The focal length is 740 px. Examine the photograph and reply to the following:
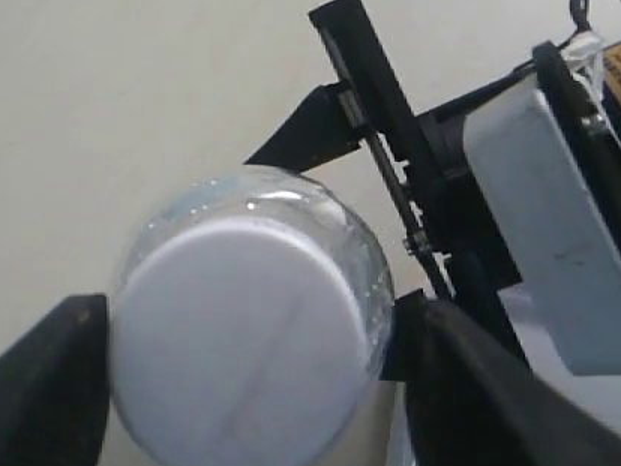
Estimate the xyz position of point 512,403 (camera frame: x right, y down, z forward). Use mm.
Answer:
(23, 19, 90)

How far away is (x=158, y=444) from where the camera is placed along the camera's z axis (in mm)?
107

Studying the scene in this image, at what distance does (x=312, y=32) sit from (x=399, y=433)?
21.2cm

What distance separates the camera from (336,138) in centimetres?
25.4

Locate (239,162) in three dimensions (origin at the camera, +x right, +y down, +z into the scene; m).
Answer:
(-0.036, -0.036, 0.372)

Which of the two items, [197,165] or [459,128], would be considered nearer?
[459,128]

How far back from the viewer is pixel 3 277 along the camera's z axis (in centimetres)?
35.1

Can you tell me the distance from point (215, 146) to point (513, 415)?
0.996 feet

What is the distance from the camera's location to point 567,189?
6.77 inches

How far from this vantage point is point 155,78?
0.391 metres

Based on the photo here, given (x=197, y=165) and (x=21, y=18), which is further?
(x=21, y=18)

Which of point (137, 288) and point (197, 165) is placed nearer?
point (137, 288)

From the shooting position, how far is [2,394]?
0.085 m

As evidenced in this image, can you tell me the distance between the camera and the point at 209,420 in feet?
0.349

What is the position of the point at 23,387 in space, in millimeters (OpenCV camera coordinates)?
(-33, 18, 87)

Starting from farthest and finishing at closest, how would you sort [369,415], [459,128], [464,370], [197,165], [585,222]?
[197,165]
[369,415]
[459,128]
[585,222]
[464,370]

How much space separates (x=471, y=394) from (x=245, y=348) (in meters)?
0.031

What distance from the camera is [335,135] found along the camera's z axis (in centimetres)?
25.3

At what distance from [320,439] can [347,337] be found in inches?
0.57

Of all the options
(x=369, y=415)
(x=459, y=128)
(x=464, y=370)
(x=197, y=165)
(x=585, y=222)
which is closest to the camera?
(x=464, y=370)

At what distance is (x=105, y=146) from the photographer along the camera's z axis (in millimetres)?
376

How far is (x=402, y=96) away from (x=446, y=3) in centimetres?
18.4

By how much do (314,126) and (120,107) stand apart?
0.171 metres
